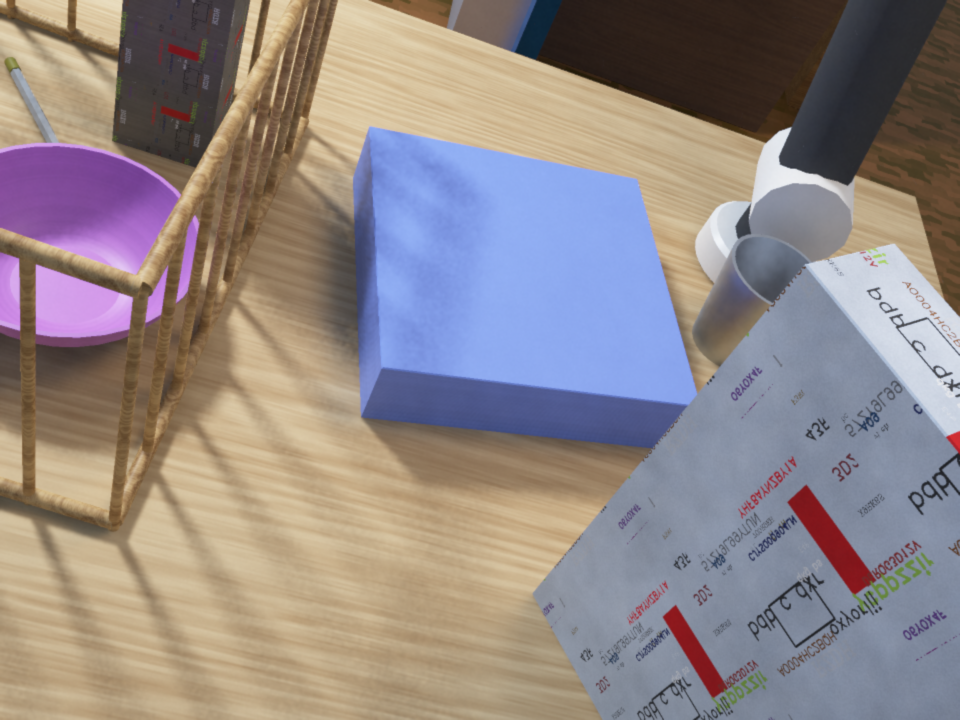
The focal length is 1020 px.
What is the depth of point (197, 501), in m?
0.59
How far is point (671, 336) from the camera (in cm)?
72.8
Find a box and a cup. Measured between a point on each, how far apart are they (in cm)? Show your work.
Box: pixel (511, 296), depth ≈ 70.0 cm
Cup: pixel (738, 299), depth ≈ 75.4 cm
Difference across the image ≈ 17.0 cm
Depth difference = 75.4 - 70.0 = 5.4 cm
Straight-line distance = √(difference across the image² + depth difference²) = √(17.0² + 5.4²) = 17.8 cm
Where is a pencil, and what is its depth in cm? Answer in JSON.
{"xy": [30, 100], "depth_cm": 73.0}
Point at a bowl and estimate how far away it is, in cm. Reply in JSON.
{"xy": [88, 223], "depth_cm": 67.6}
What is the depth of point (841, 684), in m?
0.43
